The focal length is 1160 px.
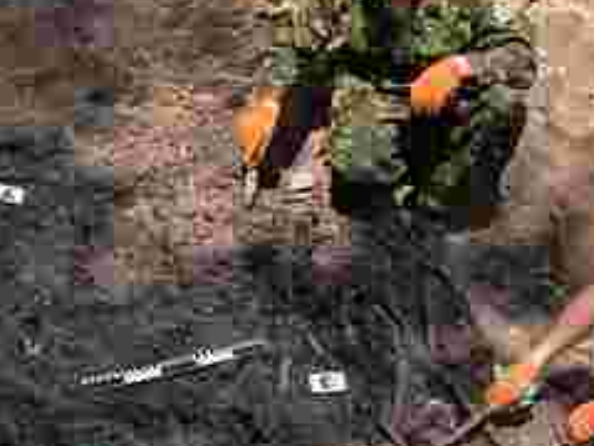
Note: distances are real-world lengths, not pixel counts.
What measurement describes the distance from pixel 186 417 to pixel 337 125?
4.95ft

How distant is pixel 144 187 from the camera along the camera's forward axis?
16.9ft

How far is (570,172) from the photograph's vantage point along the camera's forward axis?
5109mm

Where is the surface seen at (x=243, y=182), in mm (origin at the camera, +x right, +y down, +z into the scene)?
(-243, -185, 5240)

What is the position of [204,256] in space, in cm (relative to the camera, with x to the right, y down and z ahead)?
(-40, 14, 497)

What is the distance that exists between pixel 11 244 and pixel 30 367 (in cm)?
66

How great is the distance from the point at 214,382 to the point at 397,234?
3.89 ft

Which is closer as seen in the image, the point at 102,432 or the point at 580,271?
the point at 102,432

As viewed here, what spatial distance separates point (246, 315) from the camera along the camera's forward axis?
15.6 ft

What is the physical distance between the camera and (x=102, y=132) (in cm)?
526

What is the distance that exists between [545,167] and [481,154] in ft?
1.03

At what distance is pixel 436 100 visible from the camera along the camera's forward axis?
4667 millimetres

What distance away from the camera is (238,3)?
5515 millimetres

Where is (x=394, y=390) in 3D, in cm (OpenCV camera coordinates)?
(38, 66, 457)

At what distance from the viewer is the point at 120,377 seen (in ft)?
14.3

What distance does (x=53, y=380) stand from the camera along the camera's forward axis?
4.31 metres

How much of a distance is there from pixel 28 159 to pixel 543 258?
2.31 m

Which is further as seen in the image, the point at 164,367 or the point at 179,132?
the point at 179,132

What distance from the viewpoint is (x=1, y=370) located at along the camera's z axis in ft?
14.0

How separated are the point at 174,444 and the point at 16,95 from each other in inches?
76.6
